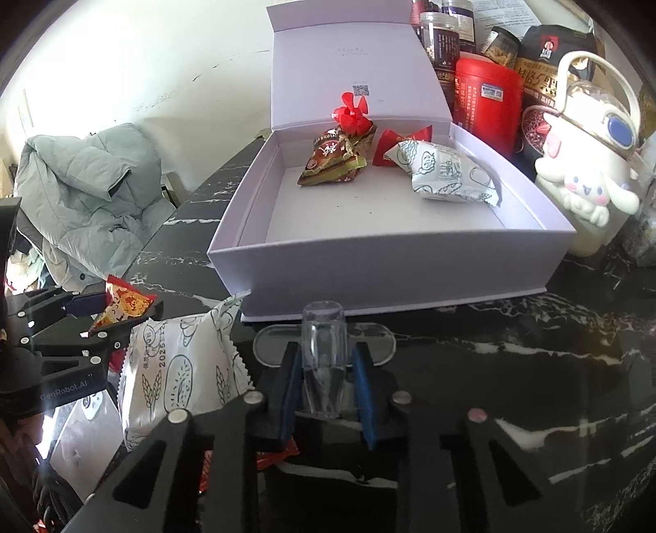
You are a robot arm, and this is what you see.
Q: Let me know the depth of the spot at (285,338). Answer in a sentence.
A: The spot at (285,338) is at a depth of 14.6 cm.
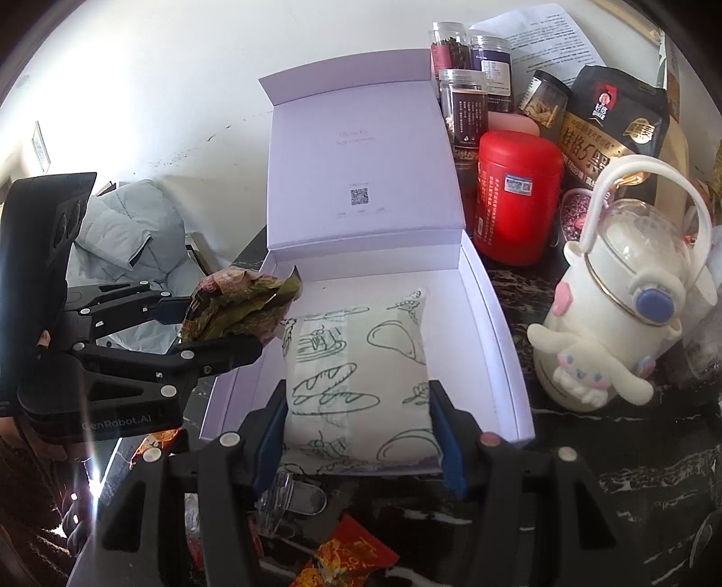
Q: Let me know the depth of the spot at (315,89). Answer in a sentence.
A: The spot at (315,89) is at a depth of 28.4 cm.
